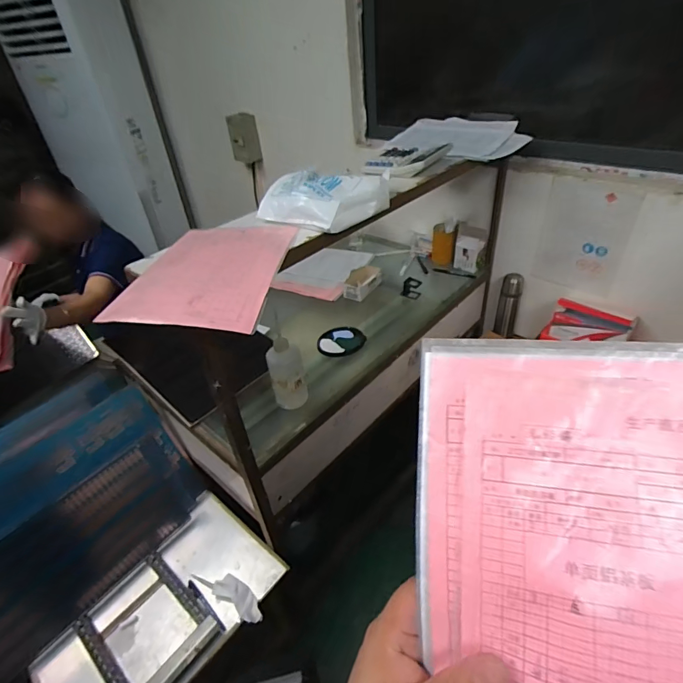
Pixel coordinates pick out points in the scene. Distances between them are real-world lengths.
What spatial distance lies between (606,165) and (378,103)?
731 millimetres

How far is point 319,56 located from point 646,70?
1.097 meters

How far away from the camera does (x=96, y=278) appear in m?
1.165

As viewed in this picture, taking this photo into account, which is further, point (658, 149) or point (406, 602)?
point (658, 149)

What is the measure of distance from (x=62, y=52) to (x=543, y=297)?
207.6 cm

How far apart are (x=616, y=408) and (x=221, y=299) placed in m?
0.470

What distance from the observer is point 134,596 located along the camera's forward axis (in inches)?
35.27

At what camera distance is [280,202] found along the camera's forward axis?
0.732 meters

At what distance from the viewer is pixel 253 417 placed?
106.2 centimetres

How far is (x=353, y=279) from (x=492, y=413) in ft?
3.322

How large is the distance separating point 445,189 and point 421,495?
122.0 centimetres

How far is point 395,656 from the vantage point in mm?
244

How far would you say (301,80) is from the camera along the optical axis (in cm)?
162.7

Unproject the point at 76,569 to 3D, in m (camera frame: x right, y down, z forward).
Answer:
(-0.548, 0.472, 0.865)

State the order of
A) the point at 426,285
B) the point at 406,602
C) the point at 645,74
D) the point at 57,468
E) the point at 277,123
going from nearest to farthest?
the point at 406,602 < the point at 57,468 < the point at 645,74 < the point at 426,285 < the point at 277,123

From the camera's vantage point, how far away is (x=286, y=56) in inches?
61.42

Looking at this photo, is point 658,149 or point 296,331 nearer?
point 658,149

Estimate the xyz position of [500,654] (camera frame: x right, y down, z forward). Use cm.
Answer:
(8.7, 17.0, 22.8)

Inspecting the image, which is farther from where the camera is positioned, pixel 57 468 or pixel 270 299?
pixel 270 299

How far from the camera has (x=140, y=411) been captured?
975mm

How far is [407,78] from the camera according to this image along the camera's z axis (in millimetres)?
1333

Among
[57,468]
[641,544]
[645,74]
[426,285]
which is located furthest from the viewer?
[426,285]

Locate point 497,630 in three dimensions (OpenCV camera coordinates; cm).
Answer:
(8.6, 15.9, 23.0)
